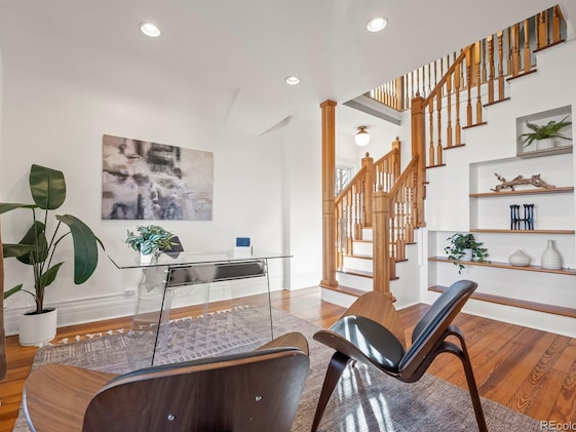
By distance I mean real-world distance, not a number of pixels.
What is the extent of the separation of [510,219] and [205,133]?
12.9ft

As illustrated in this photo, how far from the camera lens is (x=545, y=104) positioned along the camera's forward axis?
9.48ft

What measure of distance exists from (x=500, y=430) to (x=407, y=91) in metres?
5.44

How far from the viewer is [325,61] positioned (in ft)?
8.85

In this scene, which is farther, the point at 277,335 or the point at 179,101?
the point at 179,101

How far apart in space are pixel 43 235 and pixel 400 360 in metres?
2.99

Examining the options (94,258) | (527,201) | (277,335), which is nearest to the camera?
(94,258)

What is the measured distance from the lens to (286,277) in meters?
4.38

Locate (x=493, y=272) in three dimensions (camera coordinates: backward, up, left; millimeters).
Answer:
(-3404, -683, -2473)

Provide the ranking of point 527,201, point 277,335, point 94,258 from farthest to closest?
point 527,201 > point 277,335 > point 94,258

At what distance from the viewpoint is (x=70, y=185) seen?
275cm

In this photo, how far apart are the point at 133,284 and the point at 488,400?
3.32 m

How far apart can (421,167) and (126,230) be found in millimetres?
3895

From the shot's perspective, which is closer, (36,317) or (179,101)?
(36,317)

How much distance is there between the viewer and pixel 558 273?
9.14 feet

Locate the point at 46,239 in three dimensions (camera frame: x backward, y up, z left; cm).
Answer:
(-257, -23, 235)

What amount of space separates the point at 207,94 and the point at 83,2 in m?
1.55

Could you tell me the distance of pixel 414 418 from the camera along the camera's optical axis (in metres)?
1.51

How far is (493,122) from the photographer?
3.28 metres

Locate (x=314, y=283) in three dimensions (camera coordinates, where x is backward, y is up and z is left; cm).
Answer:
(-460, -114, -43)

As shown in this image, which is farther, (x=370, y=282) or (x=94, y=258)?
(x=370, y=282)

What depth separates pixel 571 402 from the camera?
1.67 m

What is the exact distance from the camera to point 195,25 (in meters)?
2.21
